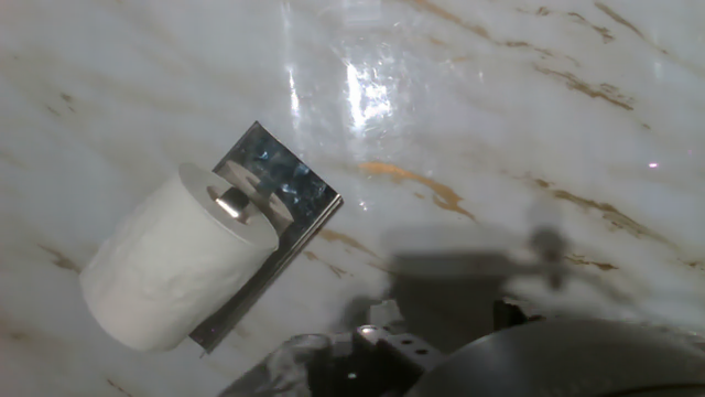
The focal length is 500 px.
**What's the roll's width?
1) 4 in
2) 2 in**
1

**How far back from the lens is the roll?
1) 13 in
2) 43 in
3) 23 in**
1

